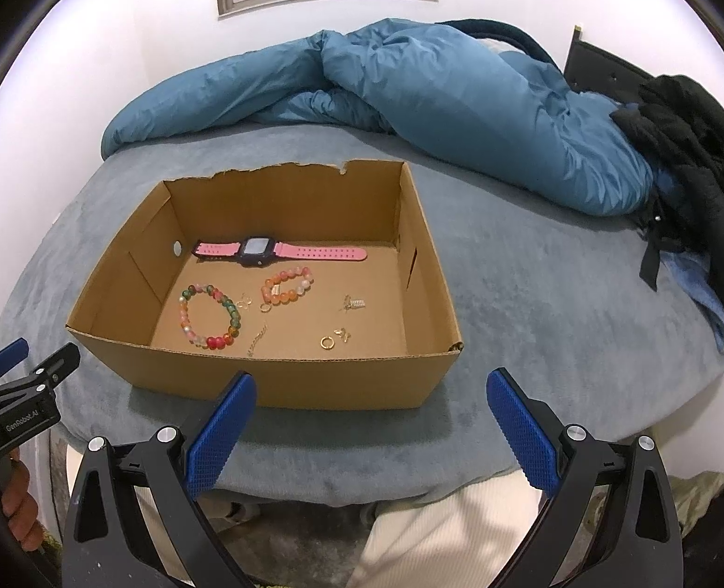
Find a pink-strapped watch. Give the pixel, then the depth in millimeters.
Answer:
(258, 250), 319 millimeters

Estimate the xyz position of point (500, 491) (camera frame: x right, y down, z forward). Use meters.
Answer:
(0.118, 0.173, 0.184)

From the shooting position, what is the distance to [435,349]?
176 mm

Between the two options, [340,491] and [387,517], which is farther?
[387,517]

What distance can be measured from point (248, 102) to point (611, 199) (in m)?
0.775

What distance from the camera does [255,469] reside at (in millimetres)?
185

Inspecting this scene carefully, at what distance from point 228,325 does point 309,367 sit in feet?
0.553

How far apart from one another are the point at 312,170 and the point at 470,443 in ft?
0.999

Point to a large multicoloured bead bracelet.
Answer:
[209,317]

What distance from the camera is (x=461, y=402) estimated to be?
8.88 inches

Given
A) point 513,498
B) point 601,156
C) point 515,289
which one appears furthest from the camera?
point 601,156

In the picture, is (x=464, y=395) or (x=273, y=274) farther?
(x=273, y=274)

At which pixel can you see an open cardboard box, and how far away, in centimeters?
(291,385), 16.8 centimeters

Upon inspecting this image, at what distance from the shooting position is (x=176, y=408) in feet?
0.686

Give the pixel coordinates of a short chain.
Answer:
[257,339]

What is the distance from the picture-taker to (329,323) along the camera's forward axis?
0.906 feet

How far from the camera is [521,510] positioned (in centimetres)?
16.8

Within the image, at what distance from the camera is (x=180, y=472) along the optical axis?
0.053 m

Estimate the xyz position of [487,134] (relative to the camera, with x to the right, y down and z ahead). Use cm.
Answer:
(17.4, -22.4, 32.9)

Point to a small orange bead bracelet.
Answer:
[289, 284]

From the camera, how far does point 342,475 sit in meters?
0.187

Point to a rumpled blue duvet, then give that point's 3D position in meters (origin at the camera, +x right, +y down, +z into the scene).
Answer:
(412, 82), at (0.071, -0.314, 0.334)

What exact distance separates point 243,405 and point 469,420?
19.3 cm
